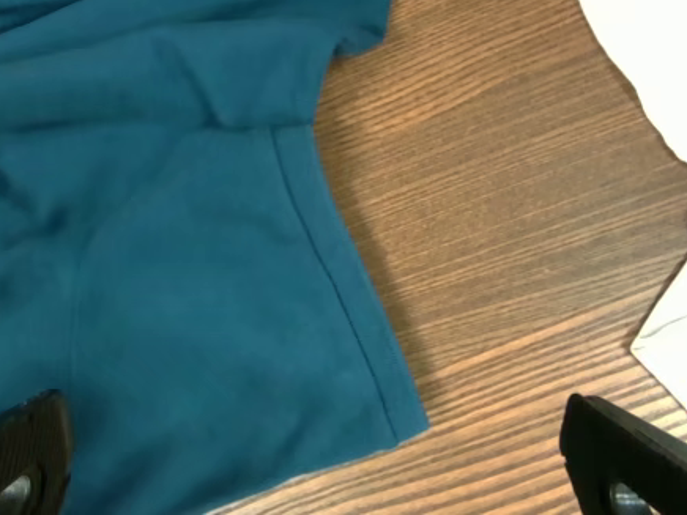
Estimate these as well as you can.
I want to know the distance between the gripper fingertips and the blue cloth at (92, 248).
Approximately 22.9 cm.

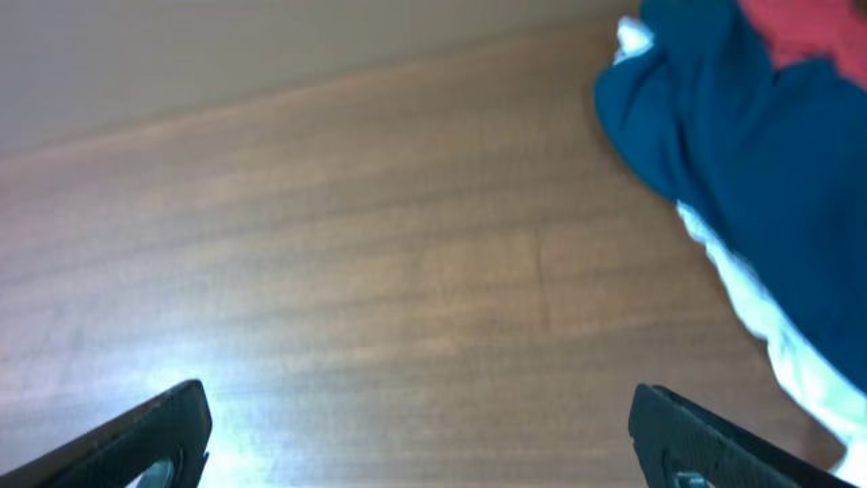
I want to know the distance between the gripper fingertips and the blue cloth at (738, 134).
Approximately 35.6 cm.

